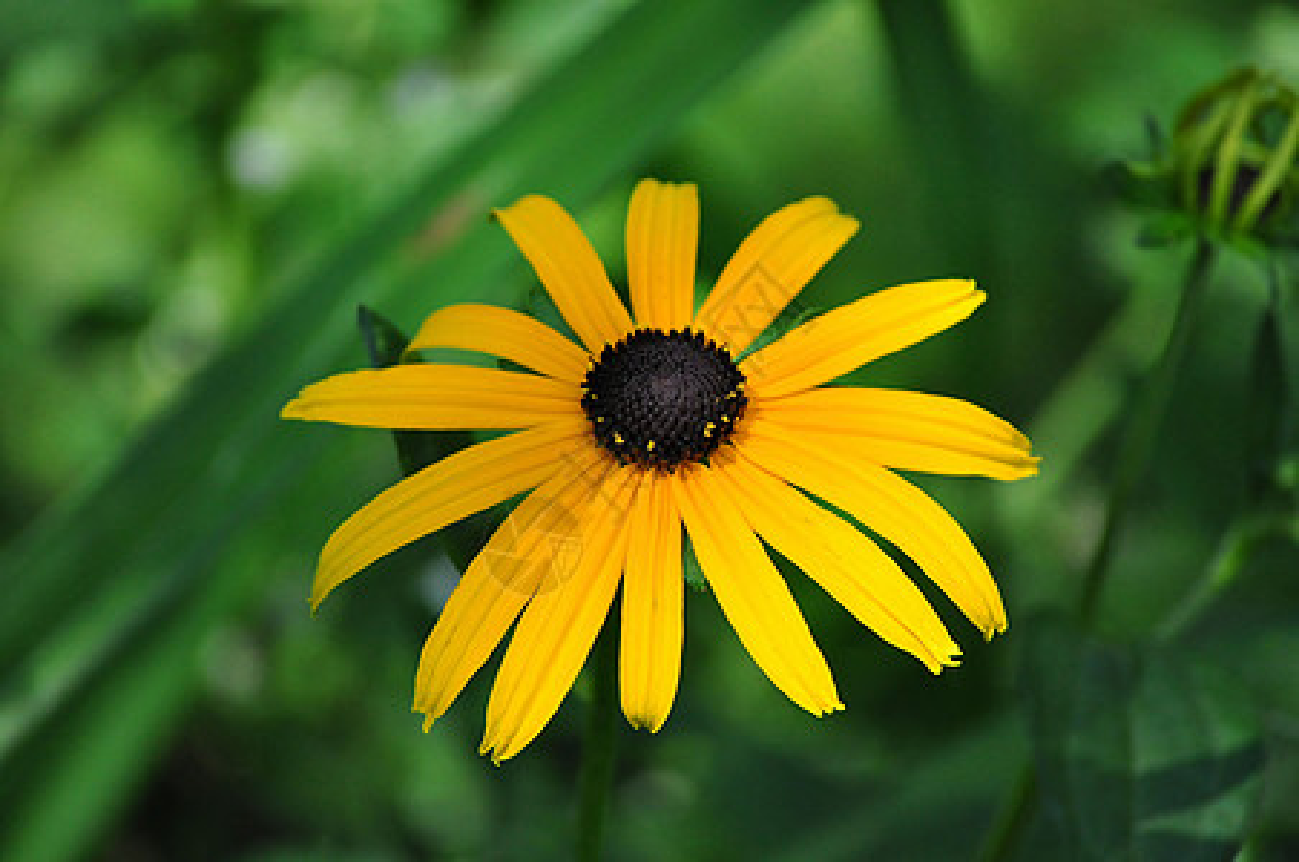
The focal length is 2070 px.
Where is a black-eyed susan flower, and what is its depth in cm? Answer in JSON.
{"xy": [671, 464], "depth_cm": 21.1}
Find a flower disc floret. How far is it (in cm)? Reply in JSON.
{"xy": [662, 397], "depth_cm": 20.9}
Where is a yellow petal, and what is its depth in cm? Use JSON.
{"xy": [435, 397], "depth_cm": 20.2}
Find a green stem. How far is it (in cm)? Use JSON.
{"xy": [1145, 426], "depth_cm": 24.1}
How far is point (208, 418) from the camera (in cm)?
29.6
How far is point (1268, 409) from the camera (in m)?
0.246
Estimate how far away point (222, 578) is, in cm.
29.4
